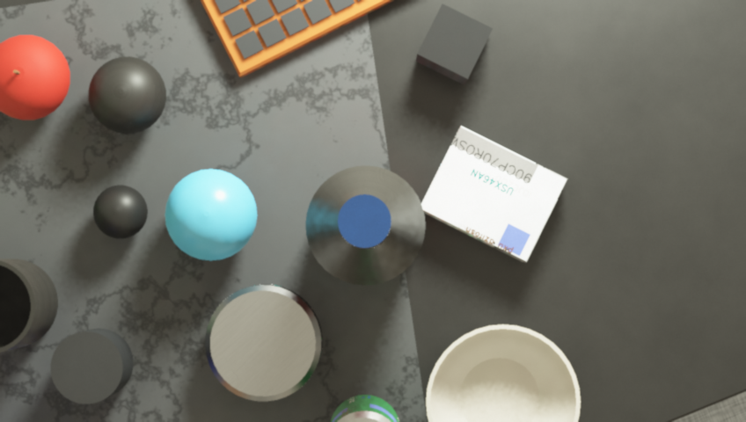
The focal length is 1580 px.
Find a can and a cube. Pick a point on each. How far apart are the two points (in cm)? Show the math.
Can: pixel (263, 342), depth ≈ 115.2 cm
Cube: pixel (453, 44), depth ≈ 115.4 cm
Gap across the image ≈ 25.7 cm
Depth gap = 115.4 − 115.2 = 0.2 cm
Distance = √(gap across the image² + depth gap²) = √(25.7² + 0.2²) = 25.7 cm
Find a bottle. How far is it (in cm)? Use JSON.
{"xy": [365, 225], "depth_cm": 88.8}
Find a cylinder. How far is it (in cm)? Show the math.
Position in the image: (91, 366)
Edge pixels: (54, 383), (129, 346)
Apparent span = √((129 − 54)² + (383 − 346)²) = 84 px
Physical span ≈ 6.3 cm
Distance from the camera = focal length × physical span ÷ apparent span = 1580 × 6.3 ÷ 84 = 118.5 cm
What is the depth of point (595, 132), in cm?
119.4
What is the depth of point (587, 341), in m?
1.189
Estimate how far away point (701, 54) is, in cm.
119.5
